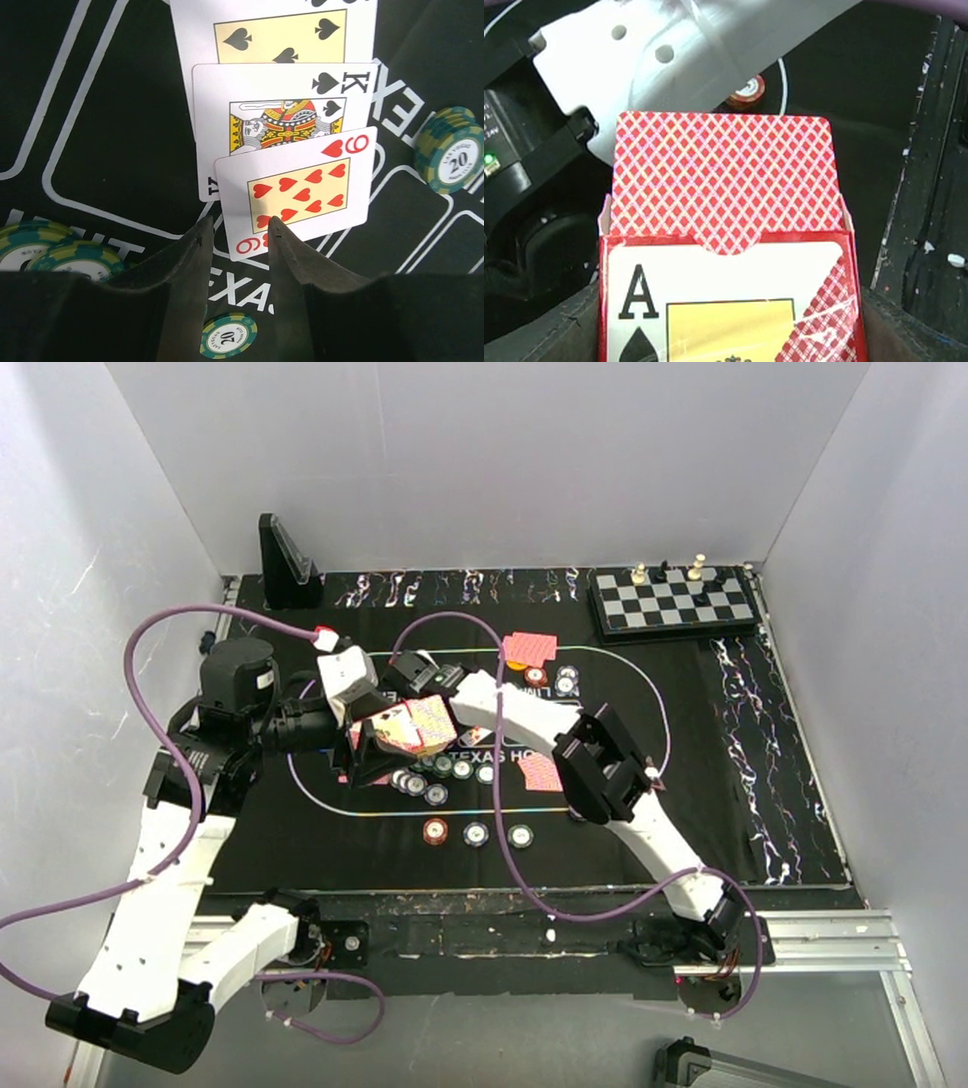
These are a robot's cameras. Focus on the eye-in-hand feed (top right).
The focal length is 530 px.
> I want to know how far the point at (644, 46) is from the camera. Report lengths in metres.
Maybe 0.218 m.
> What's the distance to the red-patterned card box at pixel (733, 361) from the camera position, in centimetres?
Looks like 11.7 cm.
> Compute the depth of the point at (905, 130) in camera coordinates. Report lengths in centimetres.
Roughly 55.4 cm.
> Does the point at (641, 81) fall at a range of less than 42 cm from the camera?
Yes.
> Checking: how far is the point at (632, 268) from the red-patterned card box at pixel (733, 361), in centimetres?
roughly 3.4 cm
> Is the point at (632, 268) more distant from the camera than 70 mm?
Yes.
